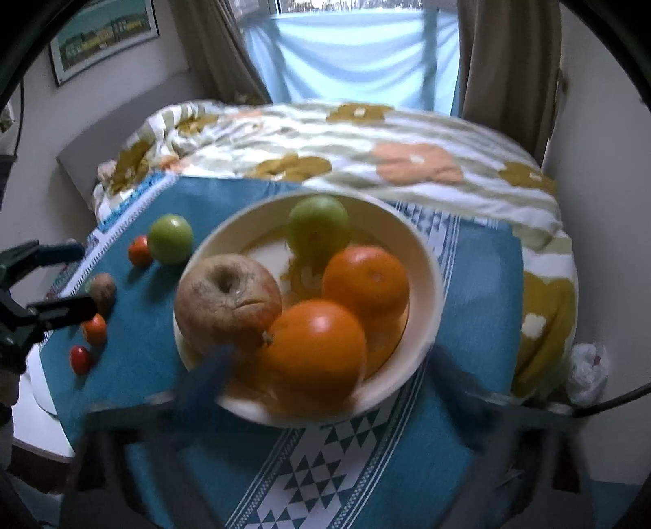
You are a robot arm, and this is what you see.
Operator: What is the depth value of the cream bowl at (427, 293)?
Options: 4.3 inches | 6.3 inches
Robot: 6.3 inches
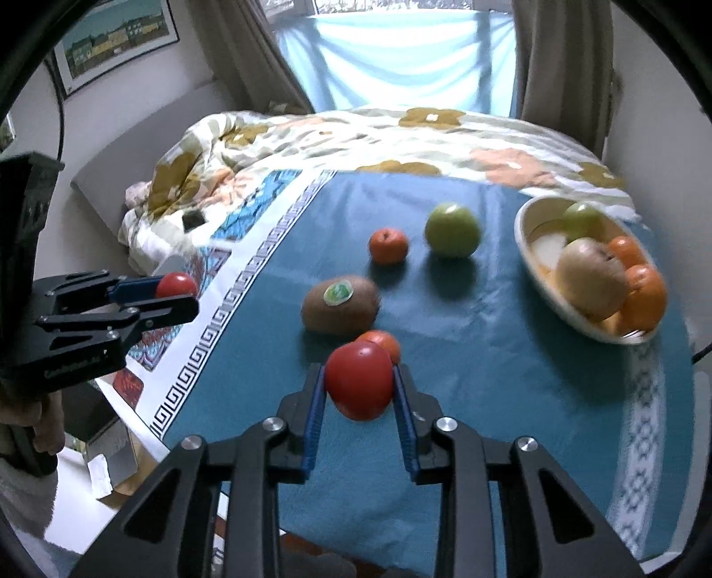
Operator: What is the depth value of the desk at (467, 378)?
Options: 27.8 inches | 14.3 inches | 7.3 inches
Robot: 7.3 inches
